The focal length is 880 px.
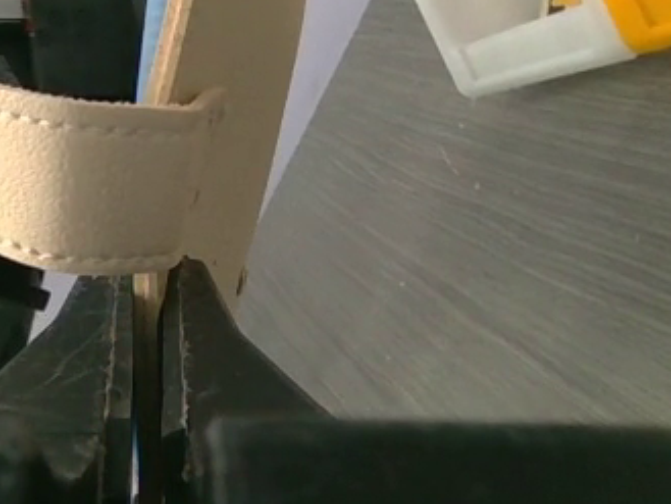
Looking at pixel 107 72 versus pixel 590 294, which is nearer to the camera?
pixel 107 72

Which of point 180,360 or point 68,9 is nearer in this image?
point 180,360

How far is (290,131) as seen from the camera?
32.20 inches

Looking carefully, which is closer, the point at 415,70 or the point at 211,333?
the point at 211,333

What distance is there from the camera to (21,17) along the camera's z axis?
0.977 feet

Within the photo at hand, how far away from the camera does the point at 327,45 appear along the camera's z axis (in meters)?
0.829

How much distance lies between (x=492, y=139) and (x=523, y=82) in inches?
2.26

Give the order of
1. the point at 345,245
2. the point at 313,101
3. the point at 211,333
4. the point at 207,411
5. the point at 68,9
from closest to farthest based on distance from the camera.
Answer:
the point at 207,411, the point at 211,333, the point at 68,9, the point at 345,245, the point at 313,101

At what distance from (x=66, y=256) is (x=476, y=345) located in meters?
0.368

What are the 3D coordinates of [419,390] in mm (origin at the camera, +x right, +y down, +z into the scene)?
(41, 71, 484)

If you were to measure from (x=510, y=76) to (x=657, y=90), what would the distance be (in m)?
0.072

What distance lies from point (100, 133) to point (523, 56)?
1.234 feet

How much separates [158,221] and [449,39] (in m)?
0.402

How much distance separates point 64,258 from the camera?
0.104 meters

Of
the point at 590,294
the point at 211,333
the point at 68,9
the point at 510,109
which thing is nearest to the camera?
the point at 211,333

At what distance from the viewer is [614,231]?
0.406 metres

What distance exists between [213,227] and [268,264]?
1.944ft

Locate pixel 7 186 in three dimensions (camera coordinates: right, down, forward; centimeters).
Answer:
(-4.0, -0.8, 10.2)

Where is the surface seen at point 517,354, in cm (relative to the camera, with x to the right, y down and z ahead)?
(8.0, 4.5, 43.0)

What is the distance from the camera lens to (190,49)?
11.6 cm

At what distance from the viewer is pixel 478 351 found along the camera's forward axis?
0.455 meters

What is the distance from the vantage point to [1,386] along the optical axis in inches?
3.26

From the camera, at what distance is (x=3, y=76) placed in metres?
0.245
